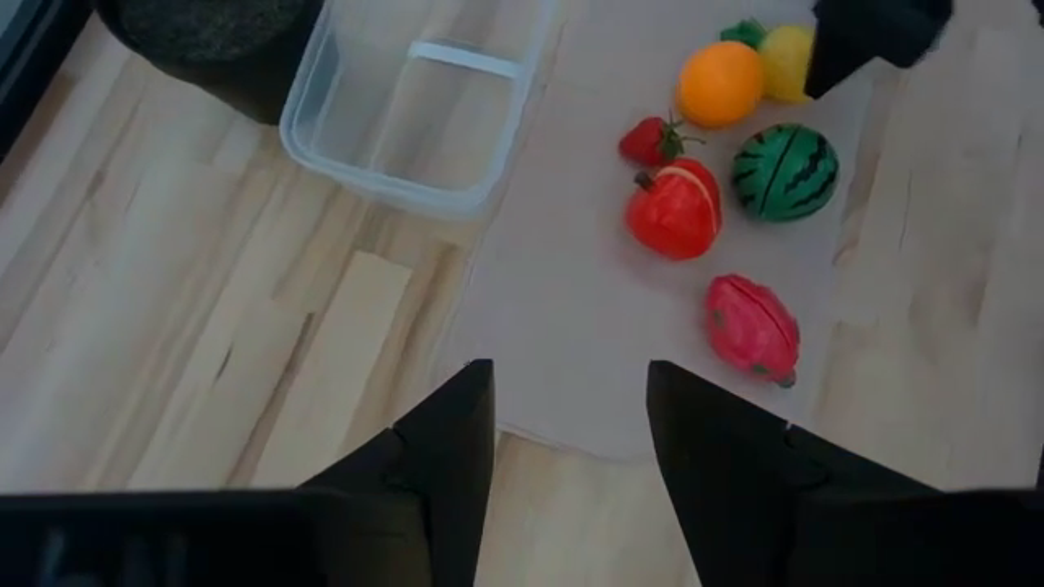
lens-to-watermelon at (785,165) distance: 31.5 cm
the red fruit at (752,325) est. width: 5.7 cm
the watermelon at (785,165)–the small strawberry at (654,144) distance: 8.1 cm
